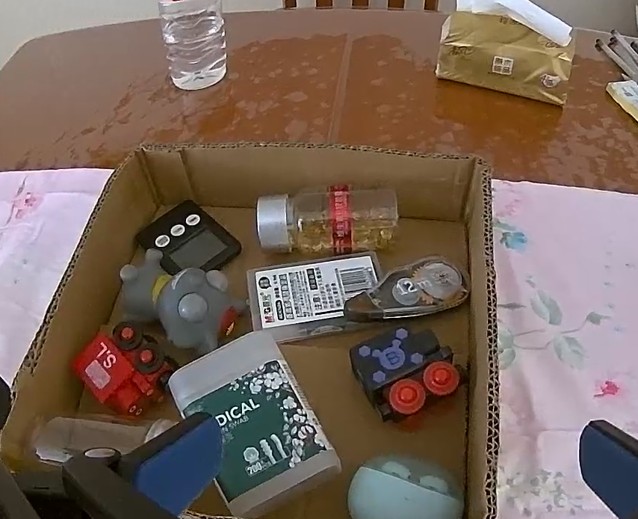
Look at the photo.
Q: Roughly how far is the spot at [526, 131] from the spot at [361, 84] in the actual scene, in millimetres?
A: Around 166 millimetres, point to point.
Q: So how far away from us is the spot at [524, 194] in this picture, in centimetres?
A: It's 41.8 centimetres away.
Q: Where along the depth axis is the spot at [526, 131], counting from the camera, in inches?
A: Approximately 18.7 inches.
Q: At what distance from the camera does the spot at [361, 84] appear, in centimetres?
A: Maybe 52.9 centimetres.
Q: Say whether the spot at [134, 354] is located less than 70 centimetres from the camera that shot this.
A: yep
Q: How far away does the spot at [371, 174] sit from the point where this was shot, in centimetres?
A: Looks like 37.0 centimetres.
